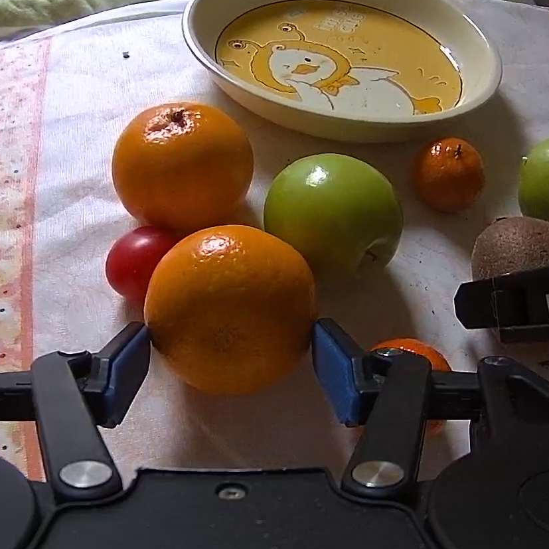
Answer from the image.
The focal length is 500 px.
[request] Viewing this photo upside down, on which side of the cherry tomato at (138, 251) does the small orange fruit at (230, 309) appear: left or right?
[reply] left
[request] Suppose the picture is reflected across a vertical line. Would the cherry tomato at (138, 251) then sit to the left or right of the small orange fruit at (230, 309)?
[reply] right
